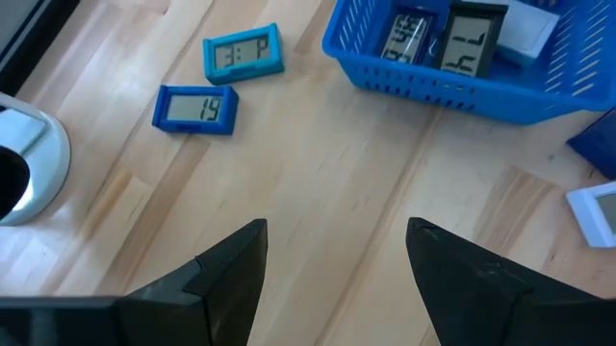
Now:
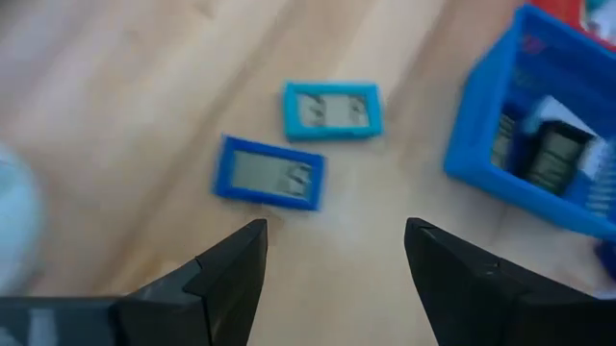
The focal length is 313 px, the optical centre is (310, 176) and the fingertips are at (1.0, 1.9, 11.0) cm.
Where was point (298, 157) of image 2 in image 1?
[215, 91]
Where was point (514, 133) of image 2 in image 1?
[427, 32]
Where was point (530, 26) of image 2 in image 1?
out of view
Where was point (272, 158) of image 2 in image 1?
[195, 95]
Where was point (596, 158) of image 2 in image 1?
[539, 32]
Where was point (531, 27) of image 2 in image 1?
out of view
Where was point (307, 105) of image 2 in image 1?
[224, 54]
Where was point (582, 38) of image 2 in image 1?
out of view
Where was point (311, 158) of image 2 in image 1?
[223, 90]
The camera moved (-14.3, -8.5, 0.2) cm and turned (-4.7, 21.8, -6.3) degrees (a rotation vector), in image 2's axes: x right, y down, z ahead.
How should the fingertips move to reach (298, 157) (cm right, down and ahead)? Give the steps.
In image 1: (215, 91)
Lens distortion: small
With the camera's turn undone = (215, 91) rotated by (4.7, -21.8, 6.3) degrees = (69, 20)
Parallax in x = 69 - 298 = -229 px
Pixels from centre = 69 - 310 = -241 px
Depth = (focal length * move right - pixels from centre * move ahead) / parallax = (313 * (-14.3) - (-241) * 0.2) / (-229) = (-4475.9 - (-48.2)) / (-229) = -4427.7 / (-229) = 19.3 cm
Right of the camera = (x - centre x) * depth / focal length = (298 - 310) * 19.3 / 313 = -0.7 cm
Down from the camera = (y - centre y) * depth / focal length = (157 - 176) * 19.3 / 313 = -1.2 cm
Offset = (right, down, depth) - fingertips = (-0.7, -1.2, 19.3) - (1.0, 1.9, 11.0) = (-1.7, -3.1, 8.3) cm
Would closing now pinch that exact spot? no
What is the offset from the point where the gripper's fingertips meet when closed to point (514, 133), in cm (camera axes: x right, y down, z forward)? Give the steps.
In image 1: (427, 32)
Lens distortion: small
With the camera's turn undone = (427, 32) rotated by (4.7, -21.8, 6.3) degrees = (321, 19)
Parallax in x = 321 - 514 = -193 px
Pixels from centre = 321 - 310 = 11 px
Depth = (focal length * move right - pixels from centre * move ahead) / parallax = (313 * (-14.3) - 11 * 0.2) / (-193) = (-4475.9 - 2.2) / (-193) = -4478.1 / (-193) = 23.2 cm
Right of the camera: about 15.3 cm
Down from the camera: about -3.2 cm
Offset = (right, down, depth) - fingertips = (15.3, -3.2, 23.2) - (1.0, 1.9, 11.0) = (14.3, -5.1, 12.2) cm
Would closing now pinch that exact spot? no
